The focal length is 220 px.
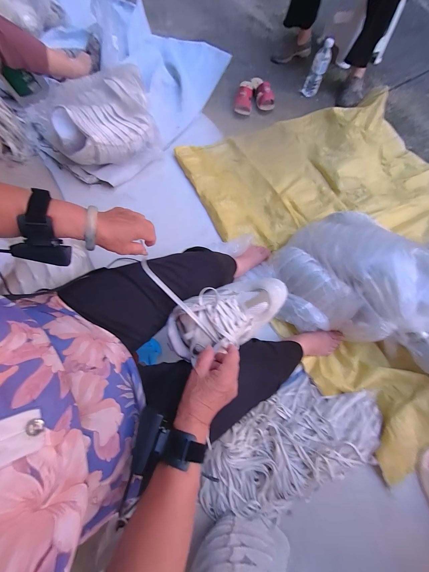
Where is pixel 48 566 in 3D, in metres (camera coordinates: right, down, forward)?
(-0.119, 0.201, 0.159)

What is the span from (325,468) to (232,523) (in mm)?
287

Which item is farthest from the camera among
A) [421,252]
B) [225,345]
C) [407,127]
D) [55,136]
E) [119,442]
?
[407,127]

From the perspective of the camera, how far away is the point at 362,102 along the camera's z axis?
1.121m

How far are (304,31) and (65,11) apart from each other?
4.314 feet

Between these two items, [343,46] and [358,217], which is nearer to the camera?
[358,217]

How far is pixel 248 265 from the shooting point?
2.617ft

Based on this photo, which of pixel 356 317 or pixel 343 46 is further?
pixel 343 46

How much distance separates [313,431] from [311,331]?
29.7cm

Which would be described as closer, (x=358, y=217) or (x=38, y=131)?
(x=358, y=217)

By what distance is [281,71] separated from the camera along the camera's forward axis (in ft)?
4.109

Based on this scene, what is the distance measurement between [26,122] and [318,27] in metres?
1.657

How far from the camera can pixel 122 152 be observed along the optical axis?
884mm

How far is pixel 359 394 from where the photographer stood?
2.336 feet

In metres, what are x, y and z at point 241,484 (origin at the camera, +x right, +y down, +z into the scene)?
(0.074, 0.537, 0.598)

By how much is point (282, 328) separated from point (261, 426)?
316 mm

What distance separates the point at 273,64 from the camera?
4.048 feet

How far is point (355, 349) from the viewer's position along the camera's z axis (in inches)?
30.86

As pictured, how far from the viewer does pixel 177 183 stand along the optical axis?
949 mm

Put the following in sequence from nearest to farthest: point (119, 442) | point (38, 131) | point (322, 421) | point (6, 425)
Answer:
point (6, 425) → point (119, 442) → point (322, 421) → point (38, 131)

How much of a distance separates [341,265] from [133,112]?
0.987 m

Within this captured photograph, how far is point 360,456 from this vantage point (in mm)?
634

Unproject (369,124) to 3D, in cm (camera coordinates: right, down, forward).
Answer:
(74.2, -77.6, 106.5)
